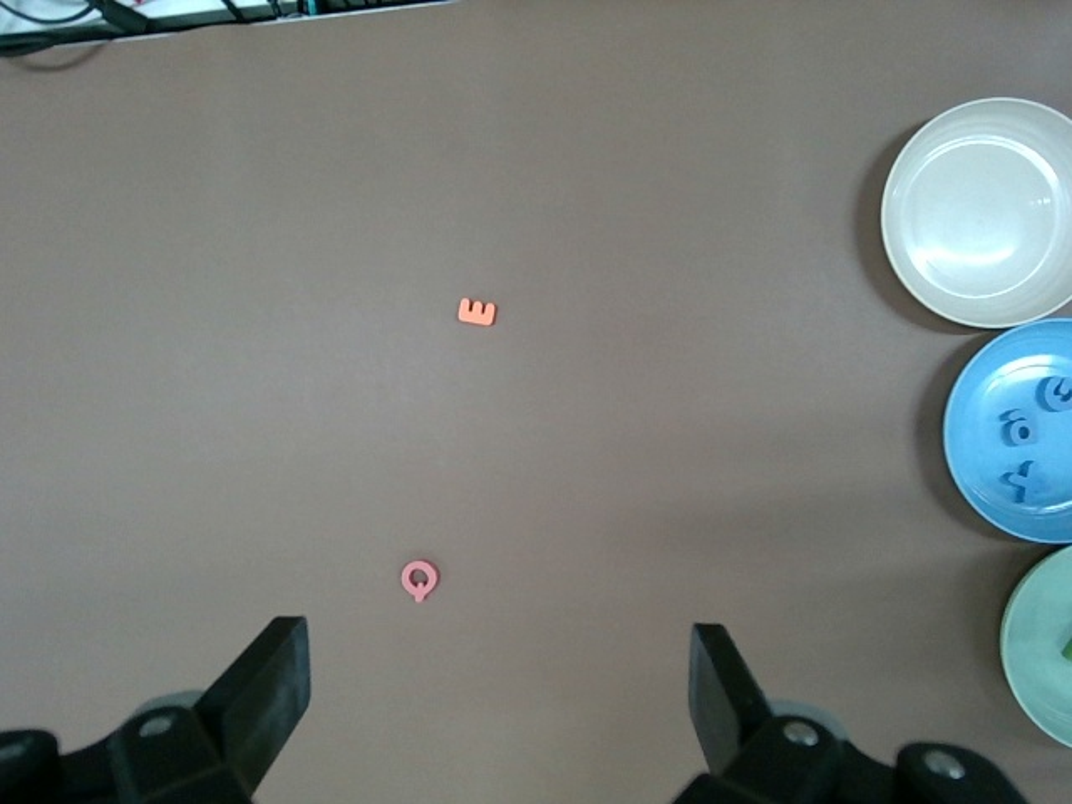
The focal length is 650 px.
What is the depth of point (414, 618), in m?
0.613
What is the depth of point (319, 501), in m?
0.613
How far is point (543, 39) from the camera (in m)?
0.590
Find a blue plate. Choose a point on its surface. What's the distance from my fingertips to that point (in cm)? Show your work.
Where the fingertips would meet: at (500, 654), depth ≈ 16.4 cm
Blue plate: at (1010, 401), depth ≈ 57.7 cm
Ahead = object depth - fingertip depth = 57.7 - 16.4 = 41.3 cm
Right of the fingertips ≈ 43.2 cm
Down from the fingertips ≈ -7.0 cm
Distance = √(ahead² + right² + down²) = √(41.3² + 43.2² + (-7.0)²) = 60.2 cm
